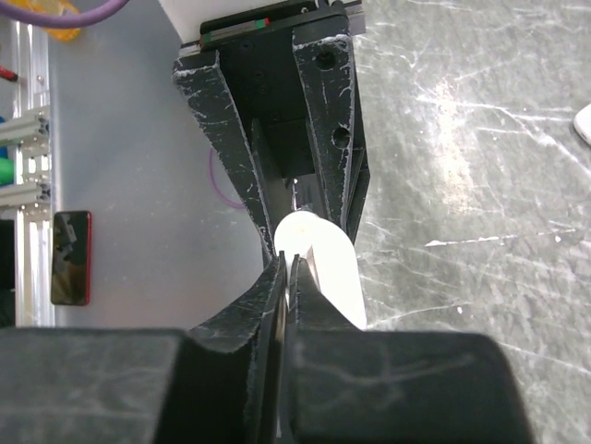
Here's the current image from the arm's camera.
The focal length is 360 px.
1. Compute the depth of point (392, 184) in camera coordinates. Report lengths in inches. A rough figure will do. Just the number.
19
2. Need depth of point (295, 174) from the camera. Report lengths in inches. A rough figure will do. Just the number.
9
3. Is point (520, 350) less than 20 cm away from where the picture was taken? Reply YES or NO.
NO.
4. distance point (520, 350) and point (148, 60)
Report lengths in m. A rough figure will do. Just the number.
0.69
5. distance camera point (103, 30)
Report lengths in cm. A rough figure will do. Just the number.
64
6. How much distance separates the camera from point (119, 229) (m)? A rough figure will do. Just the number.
0.59
